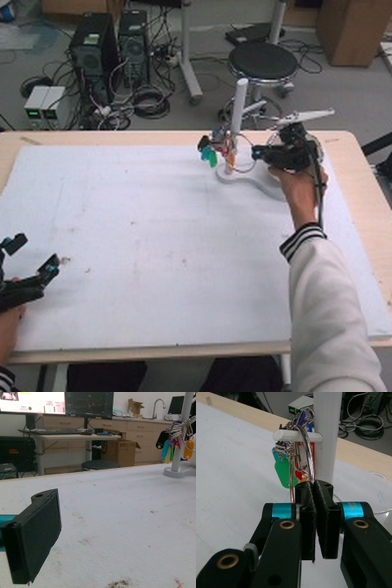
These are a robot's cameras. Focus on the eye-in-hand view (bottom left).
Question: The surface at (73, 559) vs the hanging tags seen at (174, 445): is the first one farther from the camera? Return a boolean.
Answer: False

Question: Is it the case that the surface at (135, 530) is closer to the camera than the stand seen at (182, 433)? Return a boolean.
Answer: True

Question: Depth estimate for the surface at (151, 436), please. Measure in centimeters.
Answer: It's about 275.5 centimeters away.

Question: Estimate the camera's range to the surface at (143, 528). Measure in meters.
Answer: That's 0.247 meters.

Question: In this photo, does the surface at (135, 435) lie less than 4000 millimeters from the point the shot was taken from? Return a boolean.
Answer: True

